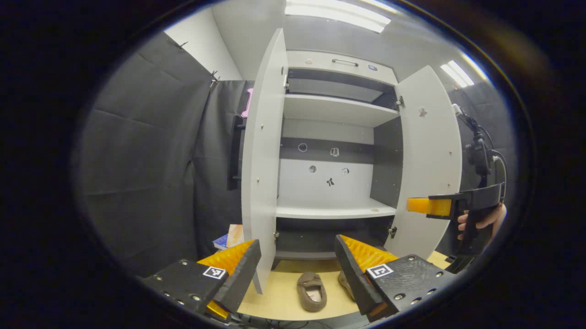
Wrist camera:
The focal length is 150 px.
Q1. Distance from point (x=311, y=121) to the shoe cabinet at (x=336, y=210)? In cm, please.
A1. 50.4 cm

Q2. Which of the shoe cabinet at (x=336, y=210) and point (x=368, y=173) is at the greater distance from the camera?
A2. Point (x=368, y=173)

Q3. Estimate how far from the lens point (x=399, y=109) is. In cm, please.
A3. 47.3 cm

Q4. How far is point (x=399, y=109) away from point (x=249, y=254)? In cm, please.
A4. 73.3 cm

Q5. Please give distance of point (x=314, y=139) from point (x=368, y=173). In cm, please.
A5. 35.3 cm

